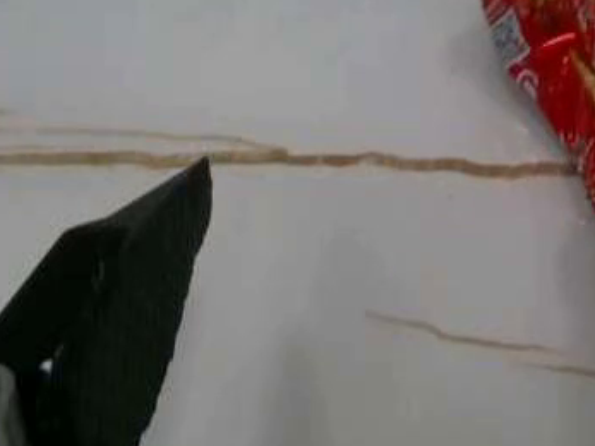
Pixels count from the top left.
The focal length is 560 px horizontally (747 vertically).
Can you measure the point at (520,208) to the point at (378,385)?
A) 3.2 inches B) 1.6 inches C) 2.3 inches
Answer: C
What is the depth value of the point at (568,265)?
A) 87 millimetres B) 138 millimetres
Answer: B
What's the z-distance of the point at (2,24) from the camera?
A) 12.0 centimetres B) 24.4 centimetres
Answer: B
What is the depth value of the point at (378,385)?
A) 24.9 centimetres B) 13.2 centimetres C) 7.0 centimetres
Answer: B
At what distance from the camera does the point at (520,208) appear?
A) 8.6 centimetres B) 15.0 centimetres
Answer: B
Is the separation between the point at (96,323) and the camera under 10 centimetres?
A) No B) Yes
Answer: B
